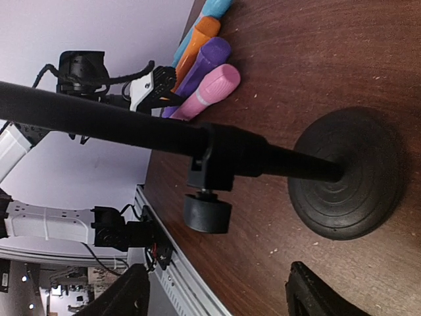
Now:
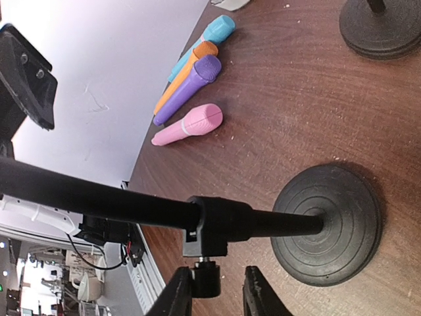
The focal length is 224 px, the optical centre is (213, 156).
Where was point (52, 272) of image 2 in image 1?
[78, 298]
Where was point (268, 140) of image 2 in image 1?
[297, 84]
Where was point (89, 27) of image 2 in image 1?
[83, 30]
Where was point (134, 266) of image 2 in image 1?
[163, 269]
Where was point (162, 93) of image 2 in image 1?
hidden
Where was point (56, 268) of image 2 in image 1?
[82, 294]
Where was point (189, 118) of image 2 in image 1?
[205, 85]
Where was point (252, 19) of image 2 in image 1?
out of view
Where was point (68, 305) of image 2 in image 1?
out of view
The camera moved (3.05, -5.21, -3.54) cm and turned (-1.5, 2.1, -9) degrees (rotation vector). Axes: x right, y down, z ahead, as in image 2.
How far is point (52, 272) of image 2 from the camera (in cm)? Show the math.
Same point in image 1: (78, 298)
Lens distortion: too large to triangulate
Depth ≈ 272.5 cm
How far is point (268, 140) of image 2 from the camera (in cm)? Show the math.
Same point in image 1: (297, 84)
Lens distortion: too large to triangulate
Depth ≈ 26.5 cm
